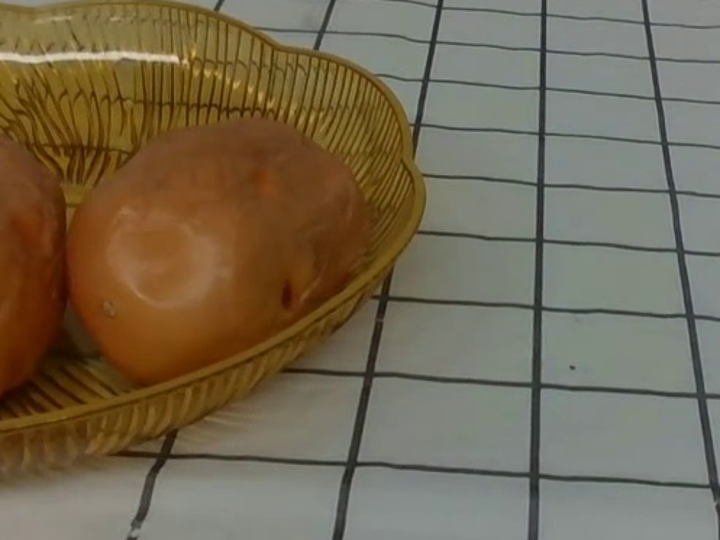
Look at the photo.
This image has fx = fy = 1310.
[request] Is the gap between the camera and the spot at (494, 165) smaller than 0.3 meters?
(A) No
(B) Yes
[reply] A
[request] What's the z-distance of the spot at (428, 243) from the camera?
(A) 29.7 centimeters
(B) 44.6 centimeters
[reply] B
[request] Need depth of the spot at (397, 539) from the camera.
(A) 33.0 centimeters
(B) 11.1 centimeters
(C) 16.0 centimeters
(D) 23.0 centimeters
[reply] A
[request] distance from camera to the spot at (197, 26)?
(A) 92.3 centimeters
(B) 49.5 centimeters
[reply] B
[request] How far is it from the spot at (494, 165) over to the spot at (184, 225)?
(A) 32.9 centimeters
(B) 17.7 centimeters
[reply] B
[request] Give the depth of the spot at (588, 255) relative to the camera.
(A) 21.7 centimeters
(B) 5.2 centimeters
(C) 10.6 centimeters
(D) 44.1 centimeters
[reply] D
